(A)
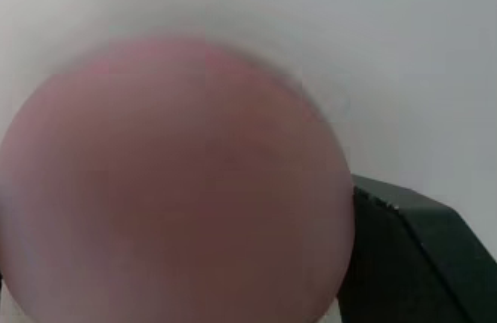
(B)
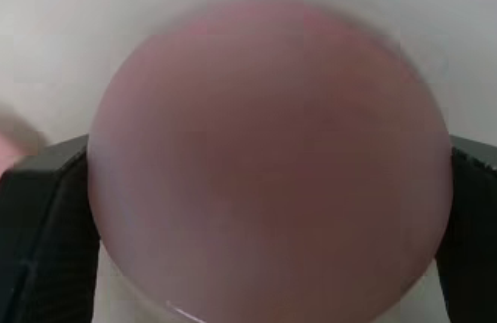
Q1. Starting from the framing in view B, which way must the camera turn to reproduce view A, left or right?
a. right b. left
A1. a

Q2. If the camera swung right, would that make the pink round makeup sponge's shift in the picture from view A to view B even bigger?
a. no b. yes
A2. a

